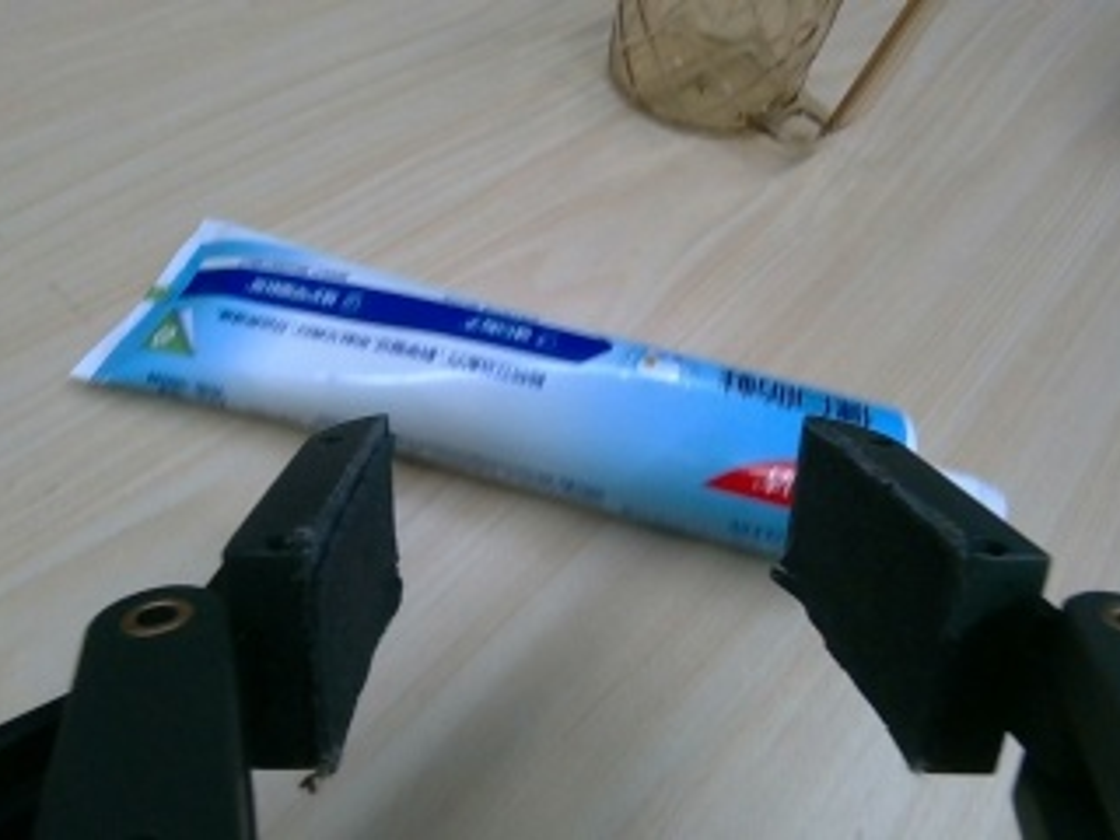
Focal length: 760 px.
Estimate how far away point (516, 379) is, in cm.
16.4
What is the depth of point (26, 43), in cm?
25.4
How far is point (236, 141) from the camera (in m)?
0.238
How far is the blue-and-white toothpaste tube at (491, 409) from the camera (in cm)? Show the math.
Physical size: about 3.6 cm
Edges: (476, 472), (516, 316)
Size in the image = sqrt((516 - 476)^2 + (472 - 316)^2) = 161 px
Distance from the camera = focal length * physical size / size in the image = 760 * 3.6 / 161 = 17.0 cm
